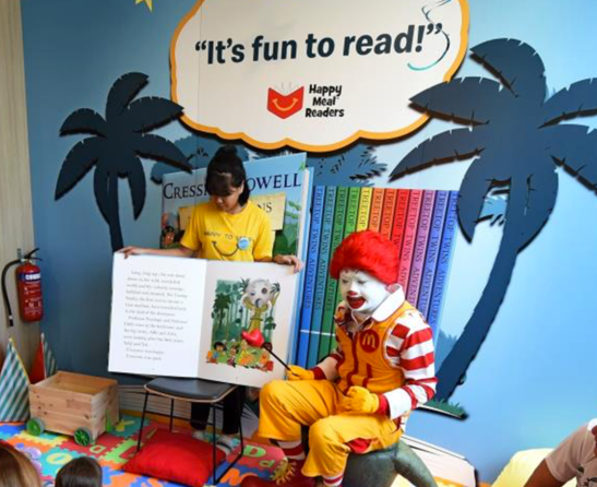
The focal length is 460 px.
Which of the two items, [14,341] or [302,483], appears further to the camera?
[14,341]

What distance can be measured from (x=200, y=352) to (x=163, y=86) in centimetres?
151

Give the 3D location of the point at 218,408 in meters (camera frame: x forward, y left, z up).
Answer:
(2.74, 0.47, -0.98)

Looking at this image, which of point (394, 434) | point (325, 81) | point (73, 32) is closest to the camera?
point (394, 434)

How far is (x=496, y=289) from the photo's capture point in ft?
7.23

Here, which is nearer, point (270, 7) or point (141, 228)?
point (270, 7)

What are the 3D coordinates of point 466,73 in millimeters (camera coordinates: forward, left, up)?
(2141, -777, 783)

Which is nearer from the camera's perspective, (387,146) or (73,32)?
(387,146)

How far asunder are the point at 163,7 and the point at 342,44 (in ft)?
3.48

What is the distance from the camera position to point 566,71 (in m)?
2.01

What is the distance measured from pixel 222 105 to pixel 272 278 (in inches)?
39.6

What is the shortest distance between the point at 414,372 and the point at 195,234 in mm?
1349

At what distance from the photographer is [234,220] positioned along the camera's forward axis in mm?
2459

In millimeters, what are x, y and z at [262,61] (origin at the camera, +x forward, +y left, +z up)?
(2443, 188, 954)

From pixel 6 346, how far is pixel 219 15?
2410 millimetres

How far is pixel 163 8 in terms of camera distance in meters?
2.59

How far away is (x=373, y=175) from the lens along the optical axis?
92.3 inches

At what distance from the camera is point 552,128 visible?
2059mm

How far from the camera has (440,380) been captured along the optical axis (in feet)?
7.65

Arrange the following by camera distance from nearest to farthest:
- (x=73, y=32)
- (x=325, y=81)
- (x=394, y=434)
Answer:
(x=394, y=434) < (x=325, y=81) < (x=73, y=32)

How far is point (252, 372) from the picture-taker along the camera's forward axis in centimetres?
240

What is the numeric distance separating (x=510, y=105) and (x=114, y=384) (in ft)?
8.58

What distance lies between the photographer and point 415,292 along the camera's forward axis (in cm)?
232
